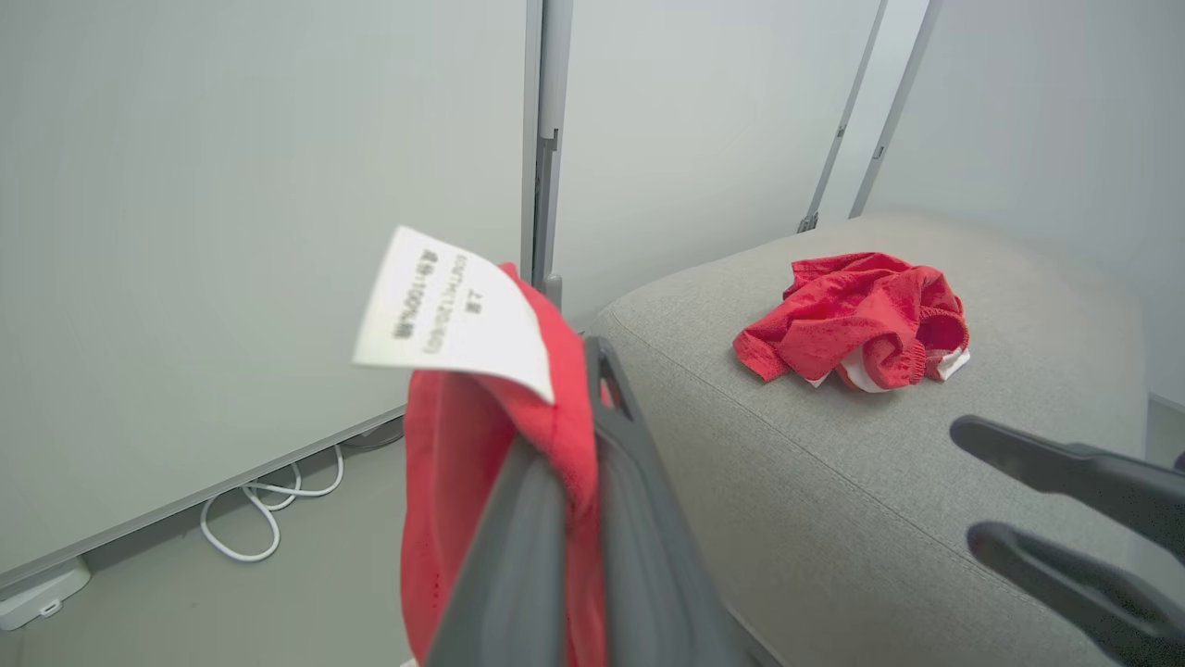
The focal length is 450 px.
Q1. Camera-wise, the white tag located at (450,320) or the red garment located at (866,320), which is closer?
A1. The white tag

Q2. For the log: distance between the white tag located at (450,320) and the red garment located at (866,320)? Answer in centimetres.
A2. 40.2 centimetres

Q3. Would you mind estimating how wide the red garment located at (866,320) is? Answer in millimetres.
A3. 202 millimetres

